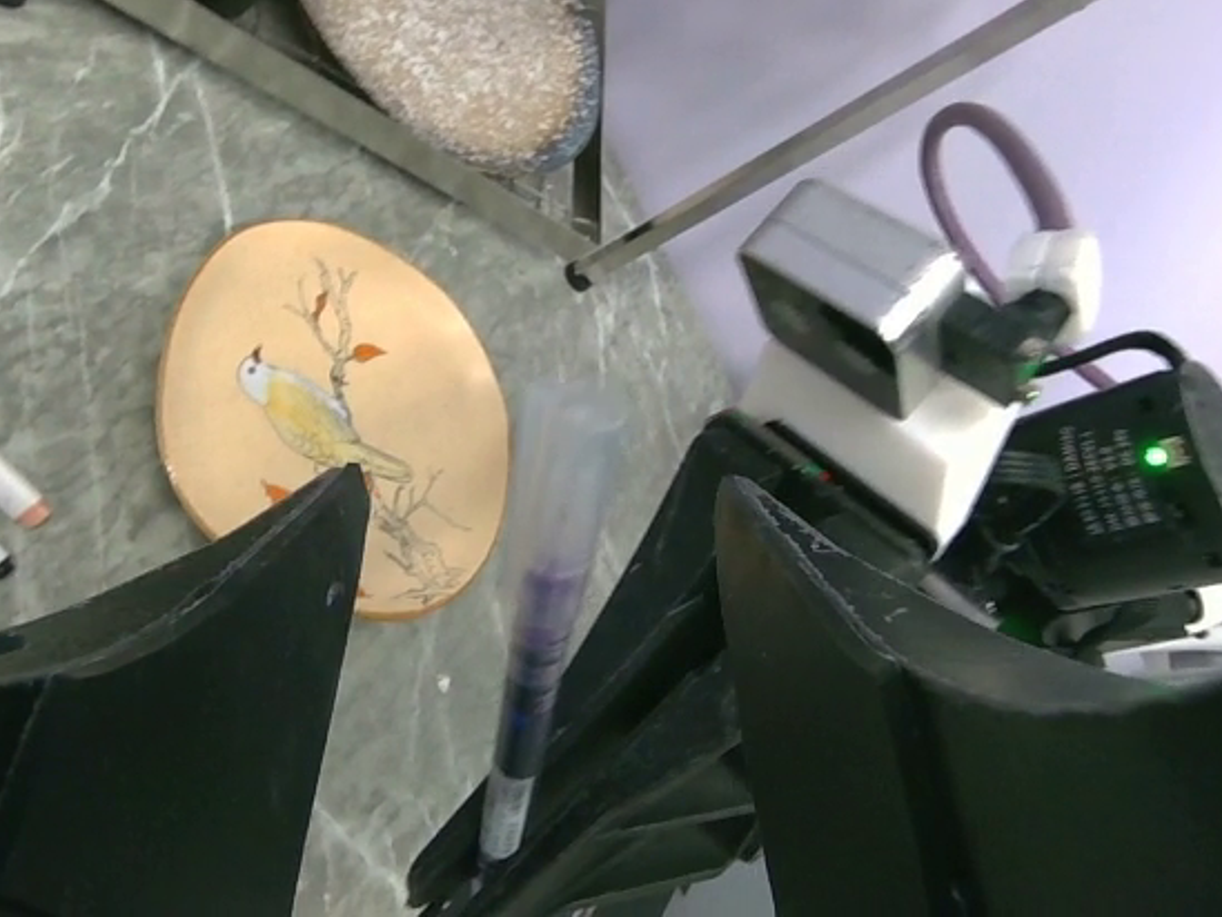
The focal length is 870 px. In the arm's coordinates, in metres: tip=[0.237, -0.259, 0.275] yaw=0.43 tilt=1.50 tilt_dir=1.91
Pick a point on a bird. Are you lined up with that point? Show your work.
Bird: at (308, 417)
Going straight down, the gripper lands at: (5, 713)
Gap right in the image ≈ 0.082 m
Gap up in the image ≈ 0.152 m
Image right, in the arm's axes = (cos(yaw), sin(yaw)) = (cos(0.43), sin(0.43)) = (0.909, 0.417)
Image up, in the arm's axes = (-sin(yaw), cos(yaw)) = (-0.417, 0.909)
Move = gap right × image right + gap up × image up = 0.082 × (0.909, 0.417) + 0.152 × (-0.417, 0.909) = (0.011, 0.172) m
Goal = tip + move = (0.237, -0.259) + (0.011, 0.172) = (0.248, -0.087) m
Length of the move = √(0.011² + 0.172²) = 0.172 m
Lined up (within 0.02 m)? 0.172 ≥ 0.02, so no
